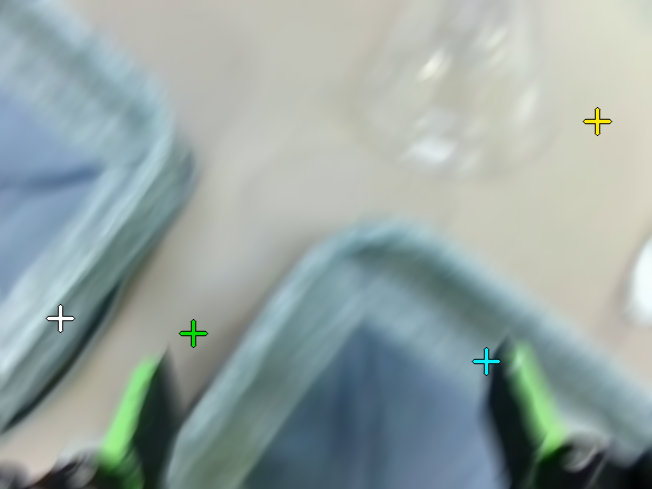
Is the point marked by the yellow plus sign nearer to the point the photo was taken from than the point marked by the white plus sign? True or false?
false
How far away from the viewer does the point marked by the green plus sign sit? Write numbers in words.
twenty-six centimetres
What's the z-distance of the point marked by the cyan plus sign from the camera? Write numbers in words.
twenty-seven centimetres
